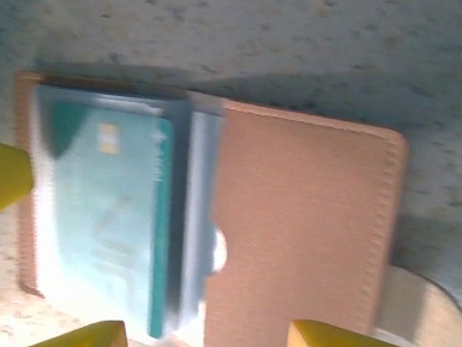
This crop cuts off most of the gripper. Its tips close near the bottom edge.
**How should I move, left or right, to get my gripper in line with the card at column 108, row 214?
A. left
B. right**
A

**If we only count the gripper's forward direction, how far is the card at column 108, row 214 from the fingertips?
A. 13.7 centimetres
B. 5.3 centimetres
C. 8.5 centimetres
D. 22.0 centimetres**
C

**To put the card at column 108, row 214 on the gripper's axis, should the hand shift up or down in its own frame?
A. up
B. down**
B

